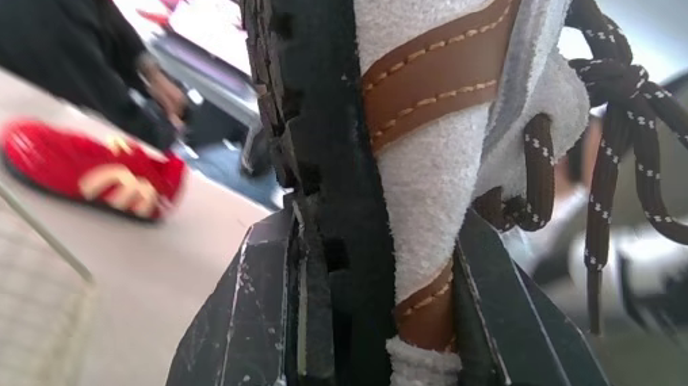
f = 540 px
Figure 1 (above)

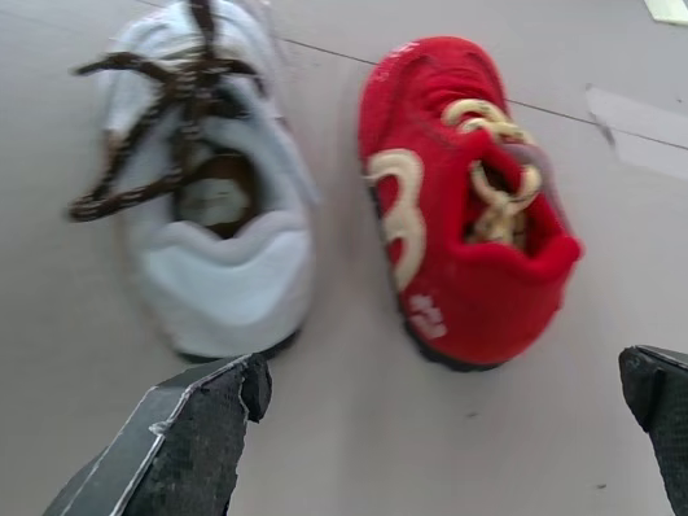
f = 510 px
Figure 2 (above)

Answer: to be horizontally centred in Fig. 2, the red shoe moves left.
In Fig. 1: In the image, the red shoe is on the left.
